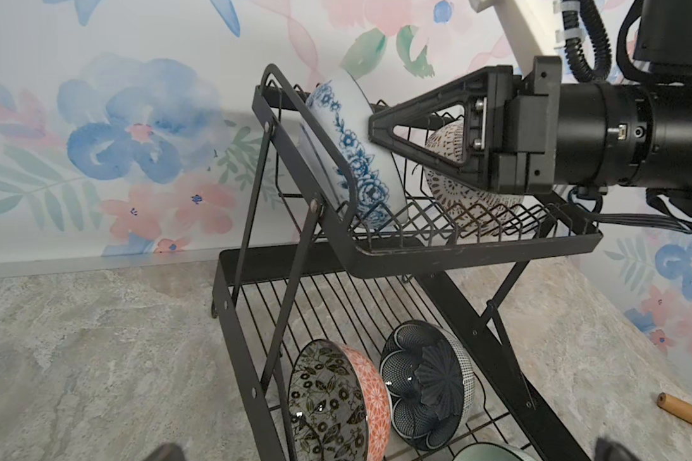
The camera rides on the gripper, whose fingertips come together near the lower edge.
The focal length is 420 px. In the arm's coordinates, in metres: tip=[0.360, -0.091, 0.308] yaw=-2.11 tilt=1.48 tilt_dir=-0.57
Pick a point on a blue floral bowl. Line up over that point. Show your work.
Blue floral bowl: at (336, 102)
Spot straight below the gripper: below the picture
Error right in the picture ~ -0.037 m
Error up in the picture ~ 0.221 m
Picture right, in the arm's axes = (cos(yaw), sin(yaw)) = (cos(-2.11), sin(-2.11)) = (-0.513, -0.858)
Picture up, in the arm's axes = (-sin(yaw), cos(yaw)) = (0.858, -0.513)
Move = error right * picture right + error up * picture up = -0.037 * (-0.513, -0.858) + 0.221 * (0.858, -0.513) = (0.209, -0.082) m
New position = tip + move = (0.360, -0.091) + (0.209, -0.082) = (0.569, -0.173) m
Length of the move = sqrt(0.209**2 + (-0.082)**2) = 0.225 m
Already lined up (within 0.02 m)? 0.225 >= 0.02, so no
